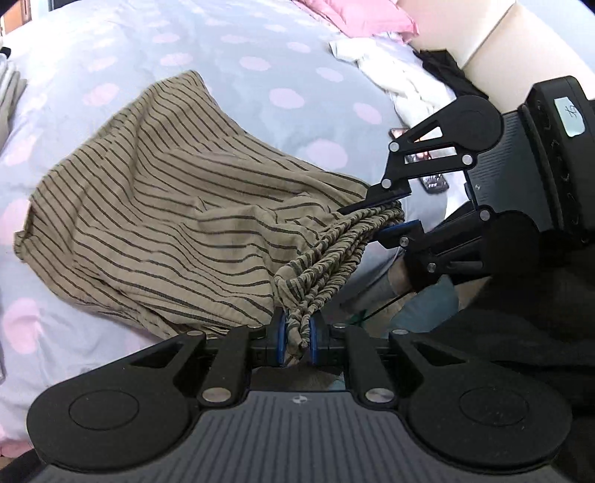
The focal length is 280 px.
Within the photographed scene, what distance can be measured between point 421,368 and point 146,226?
0.822ft

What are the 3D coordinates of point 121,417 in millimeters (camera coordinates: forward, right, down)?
(45, -41, 38)

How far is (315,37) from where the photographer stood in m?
0.69

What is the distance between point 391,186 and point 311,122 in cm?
31.5

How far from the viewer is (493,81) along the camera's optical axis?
0.76 m

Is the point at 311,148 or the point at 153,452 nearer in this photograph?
the point at 153,452

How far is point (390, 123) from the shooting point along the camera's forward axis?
55.5 centimetres

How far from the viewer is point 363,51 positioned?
2.075 ft

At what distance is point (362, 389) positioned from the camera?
2.45 inches

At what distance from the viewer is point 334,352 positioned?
0.309 feet

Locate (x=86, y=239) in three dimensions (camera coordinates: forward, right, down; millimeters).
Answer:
(204, -200, -11)

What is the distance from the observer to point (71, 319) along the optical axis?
221mm

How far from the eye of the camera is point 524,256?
141 millimetres

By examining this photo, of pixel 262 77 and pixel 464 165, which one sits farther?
pixel 262 77

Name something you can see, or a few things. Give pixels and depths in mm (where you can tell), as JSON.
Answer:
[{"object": "striped garment", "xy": [156, 207]}, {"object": "bed", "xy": [260, 44], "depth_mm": 573}]

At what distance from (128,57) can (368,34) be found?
2.941 feet

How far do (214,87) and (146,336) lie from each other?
439mm

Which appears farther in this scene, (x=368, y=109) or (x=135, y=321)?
(x=368, y=109)
